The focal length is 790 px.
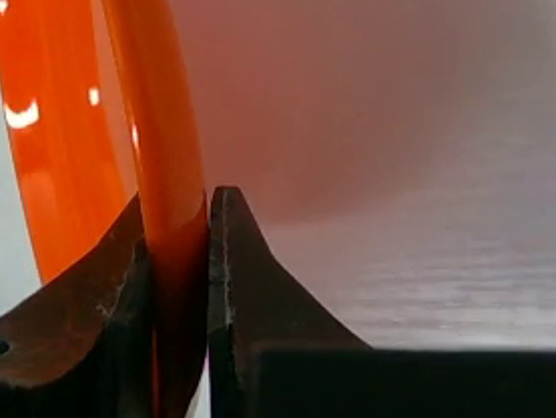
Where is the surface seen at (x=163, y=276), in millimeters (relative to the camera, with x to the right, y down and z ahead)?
(-16, 9, 110)

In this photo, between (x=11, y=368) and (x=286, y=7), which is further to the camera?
(x=286, y=7)

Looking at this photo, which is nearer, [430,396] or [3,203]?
[430,396]

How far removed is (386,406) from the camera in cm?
3.3

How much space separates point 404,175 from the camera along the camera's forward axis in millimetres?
197

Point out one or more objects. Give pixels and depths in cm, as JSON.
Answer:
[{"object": "orange plate", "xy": [65, 29], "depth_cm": 21.9}]

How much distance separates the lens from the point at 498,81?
0.585ft

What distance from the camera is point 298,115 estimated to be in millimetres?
207

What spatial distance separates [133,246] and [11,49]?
0.480ft

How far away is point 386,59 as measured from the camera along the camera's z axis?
19.0 cm

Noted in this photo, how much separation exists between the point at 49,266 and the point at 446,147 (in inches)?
5.09

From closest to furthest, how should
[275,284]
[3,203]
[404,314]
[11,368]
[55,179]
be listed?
[11,368] < [275,284] < [404,314] < [55,179] < [3,203]

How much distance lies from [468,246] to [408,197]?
0.060 ft

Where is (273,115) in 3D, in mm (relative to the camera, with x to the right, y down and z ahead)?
(-2, -25, 211)

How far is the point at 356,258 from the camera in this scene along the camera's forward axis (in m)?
0.213

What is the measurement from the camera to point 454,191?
19.3 cm

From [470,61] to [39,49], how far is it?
0.125m

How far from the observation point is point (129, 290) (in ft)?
0.307
